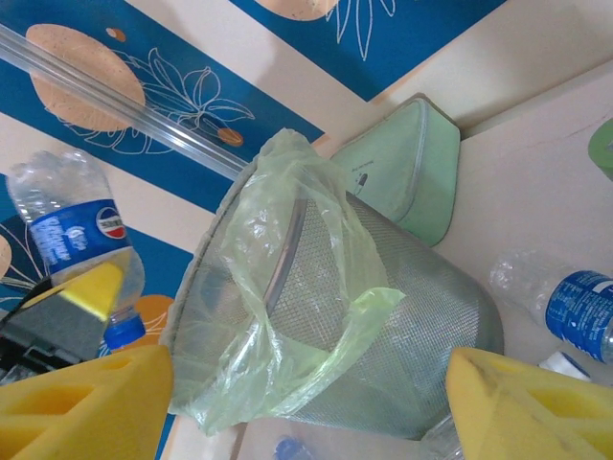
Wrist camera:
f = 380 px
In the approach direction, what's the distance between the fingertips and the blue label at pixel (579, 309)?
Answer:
Looks like 6.4 inches.
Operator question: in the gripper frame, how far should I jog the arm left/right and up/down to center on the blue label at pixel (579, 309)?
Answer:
Move the gripper 8.2 inches to the right and 4.4 inches down.
